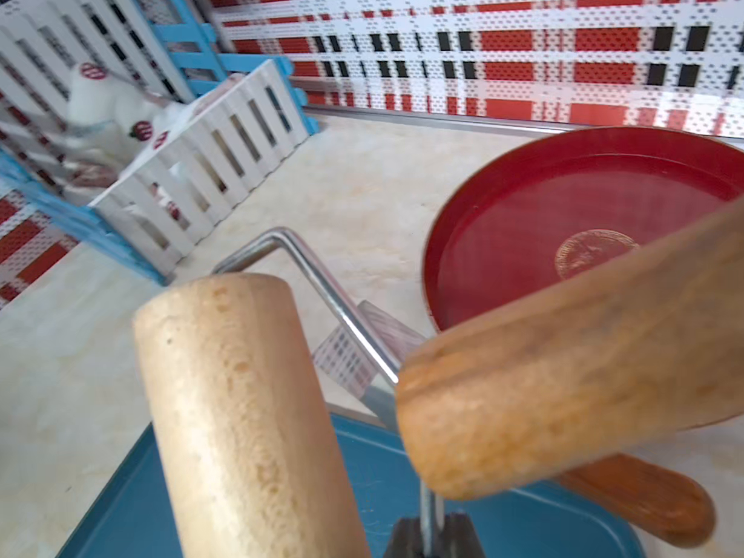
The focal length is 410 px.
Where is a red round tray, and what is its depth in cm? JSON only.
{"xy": [588, 193], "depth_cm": 39.5}
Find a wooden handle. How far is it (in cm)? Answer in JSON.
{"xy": [656, 498], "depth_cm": 16.0}
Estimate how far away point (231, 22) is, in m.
0.66
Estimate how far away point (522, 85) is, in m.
0.51
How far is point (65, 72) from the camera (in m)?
0.56
